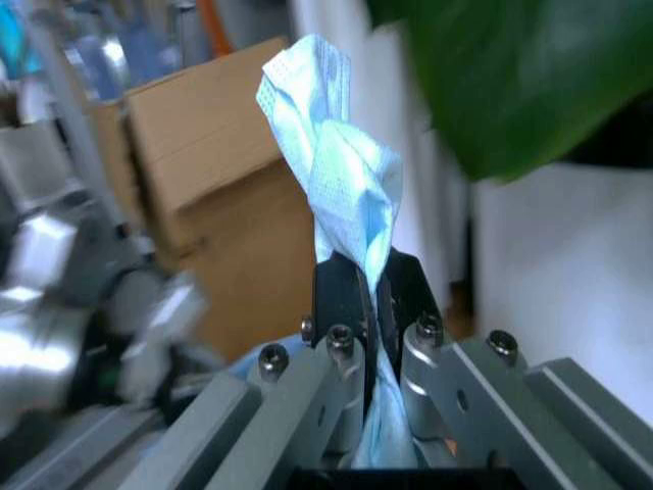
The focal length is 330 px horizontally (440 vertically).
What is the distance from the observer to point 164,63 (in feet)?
3.095

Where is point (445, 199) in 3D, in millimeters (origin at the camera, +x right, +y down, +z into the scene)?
(246, -71, 663)

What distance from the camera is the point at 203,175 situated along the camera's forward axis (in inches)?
23.18

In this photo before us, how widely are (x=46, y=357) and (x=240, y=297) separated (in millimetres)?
508

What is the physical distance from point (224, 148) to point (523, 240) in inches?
19.66

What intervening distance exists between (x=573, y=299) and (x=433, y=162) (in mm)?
291

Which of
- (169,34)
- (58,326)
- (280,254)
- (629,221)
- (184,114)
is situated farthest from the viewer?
(169,34)

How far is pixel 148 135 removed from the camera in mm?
549

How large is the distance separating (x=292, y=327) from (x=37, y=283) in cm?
63.0

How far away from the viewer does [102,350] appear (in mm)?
255

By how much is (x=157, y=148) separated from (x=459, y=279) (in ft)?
2.227

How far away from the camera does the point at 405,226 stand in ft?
2.157

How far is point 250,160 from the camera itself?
0.625 m

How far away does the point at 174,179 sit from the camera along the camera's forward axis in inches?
22.35

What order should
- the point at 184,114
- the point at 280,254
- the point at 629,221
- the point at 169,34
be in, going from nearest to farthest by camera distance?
the point at 629,221, the point at 184,114, the point at 280,254, the point at 169,34

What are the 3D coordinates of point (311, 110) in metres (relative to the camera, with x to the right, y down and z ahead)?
(-0.005, -0.041, 0.133)

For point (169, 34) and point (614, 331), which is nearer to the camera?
point (614, 331)

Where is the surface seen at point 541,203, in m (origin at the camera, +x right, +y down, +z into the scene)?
(0.263, -0.039, 0.393)

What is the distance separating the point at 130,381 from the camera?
0.850 ft

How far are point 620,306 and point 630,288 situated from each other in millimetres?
21

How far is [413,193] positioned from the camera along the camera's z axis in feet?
2.031

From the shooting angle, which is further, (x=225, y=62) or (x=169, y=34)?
(x=169, y=34)

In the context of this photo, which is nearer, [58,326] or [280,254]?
[58,326]
